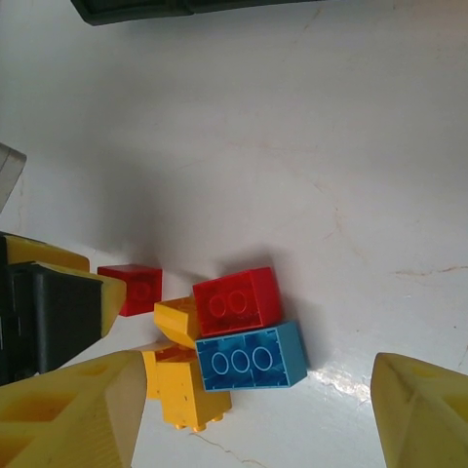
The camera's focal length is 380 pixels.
**How big is the gap between the gripper tips and the bigger red brick seen at (x=236, y=299)?**
12.9 cm

**Is the blue brick seen at (x=250, y=358) within a radius of 7 cm around the gripper fingertips?**
no

